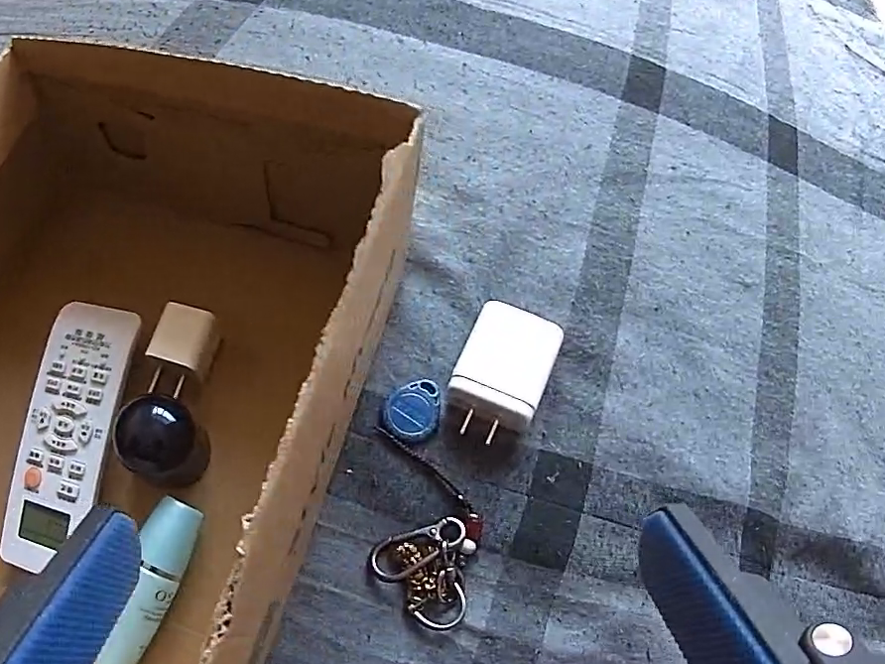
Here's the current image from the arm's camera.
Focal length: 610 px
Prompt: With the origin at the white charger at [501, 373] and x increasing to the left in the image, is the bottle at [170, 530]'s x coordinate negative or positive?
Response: positive

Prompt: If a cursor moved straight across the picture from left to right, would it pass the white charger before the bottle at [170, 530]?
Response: no

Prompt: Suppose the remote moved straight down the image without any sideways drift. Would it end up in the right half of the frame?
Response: no

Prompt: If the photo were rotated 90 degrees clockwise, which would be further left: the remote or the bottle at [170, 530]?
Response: the bottle

